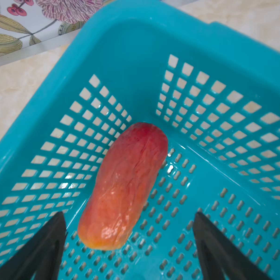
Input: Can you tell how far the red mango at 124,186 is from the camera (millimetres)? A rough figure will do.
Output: 129
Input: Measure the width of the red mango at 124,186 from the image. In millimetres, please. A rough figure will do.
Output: 48
